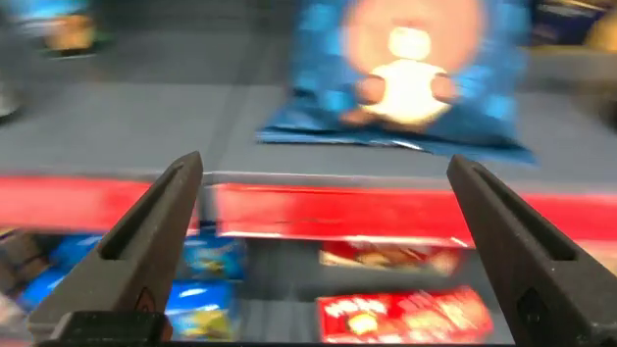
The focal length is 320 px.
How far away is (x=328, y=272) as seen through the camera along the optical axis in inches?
25.46

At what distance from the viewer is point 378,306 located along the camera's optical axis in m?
0.479

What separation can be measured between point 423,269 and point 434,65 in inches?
20.40

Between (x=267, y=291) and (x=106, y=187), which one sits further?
(x=267, y=291)

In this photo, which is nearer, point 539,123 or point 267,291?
point 539,123

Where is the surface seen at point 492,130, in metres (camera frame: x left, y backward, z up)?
(-0.140, -0.243, 0.032)

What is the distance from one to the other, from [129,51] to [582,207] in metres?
0.483

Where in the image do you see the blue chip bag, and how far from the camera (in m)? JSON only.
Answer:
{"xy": [409, 80], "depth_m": 0.222}

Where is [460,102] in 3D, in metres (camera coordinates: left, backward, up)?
(-0.108, -0.228, 0.051)

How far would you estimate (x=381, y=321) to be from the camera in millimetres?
465

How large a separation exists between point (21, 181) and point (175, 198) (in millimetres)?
223

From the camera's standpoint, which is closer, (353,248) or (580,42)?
(580,42)

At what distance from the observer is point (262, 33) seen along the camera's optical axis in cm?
44.4

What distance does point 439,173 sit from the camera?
237 millimetres

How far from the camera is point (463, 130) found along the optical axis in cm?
24.4

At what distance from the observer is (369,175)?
0.769 feet

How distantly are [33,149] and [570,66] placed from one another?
55.7cm

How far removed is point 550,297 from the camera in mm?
72
